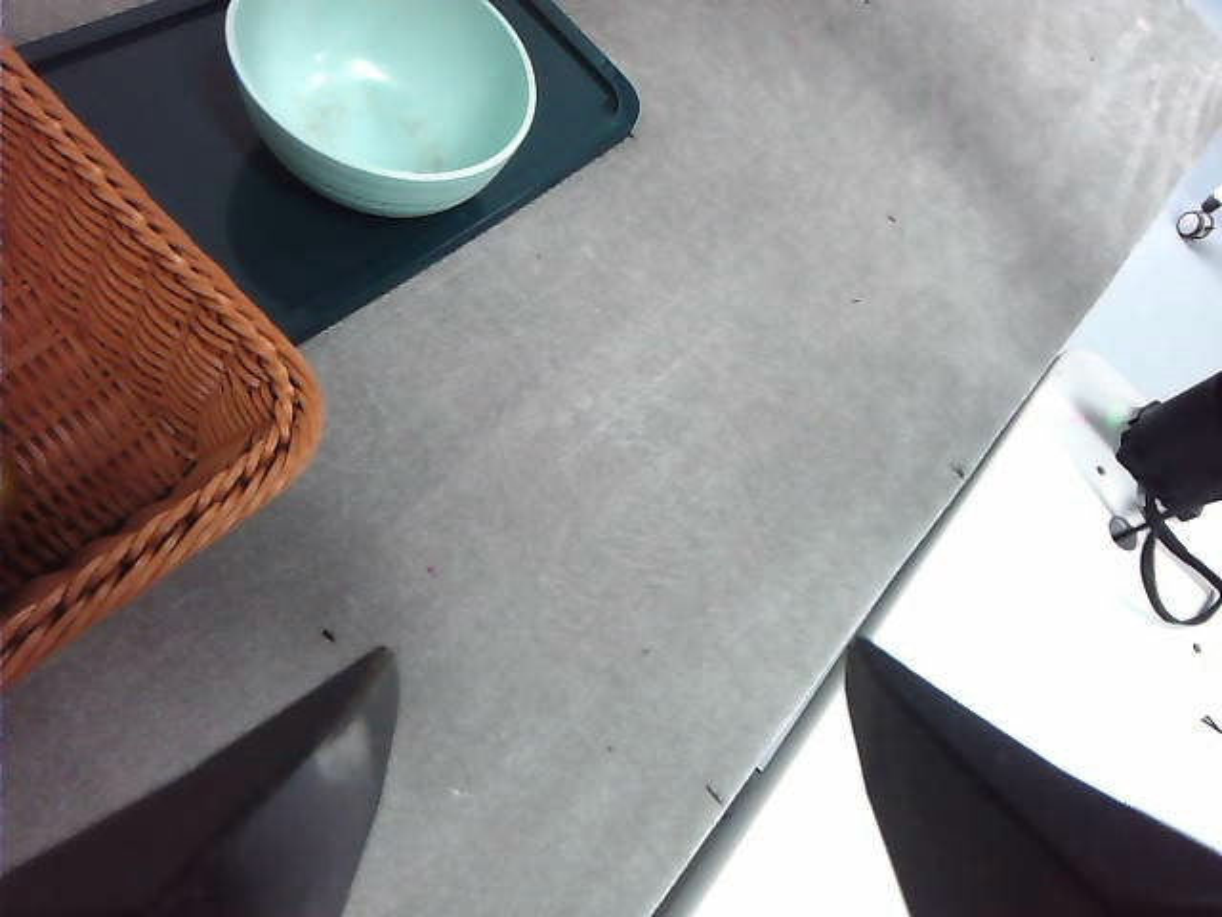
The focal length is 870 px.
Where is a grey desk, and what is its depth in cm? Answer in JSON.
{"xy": [631, 421], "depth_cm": 39.4}
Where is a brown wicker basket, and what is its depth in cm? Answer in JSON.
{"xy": [113, 383], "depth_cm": 30.9}
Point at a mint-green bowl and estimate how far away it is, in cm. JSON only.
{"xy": [382, 106], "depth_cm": 40.5}
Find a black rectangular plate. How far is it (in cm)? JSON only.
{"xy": [571, 94], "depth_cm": 45.7}
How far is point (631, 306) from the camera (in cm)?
42.0
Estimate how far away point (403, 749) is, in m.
0.306
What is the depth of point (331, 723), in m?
0.098
